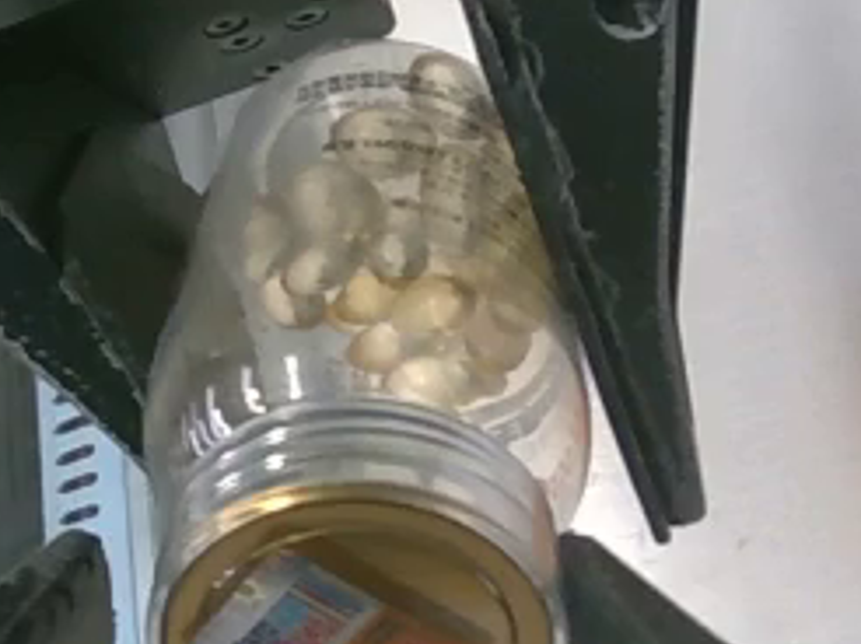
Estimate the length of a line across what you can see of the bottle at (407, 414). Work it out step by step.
True size ≈ 4.8 cm
Opposite edges: (148, 414), (586, 414)
Apparent size = 586 − 148 = 438 px
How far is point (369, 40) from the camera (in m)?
0.193
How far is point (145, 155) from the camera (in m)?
0.190
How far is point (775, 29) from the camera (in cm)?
34.5
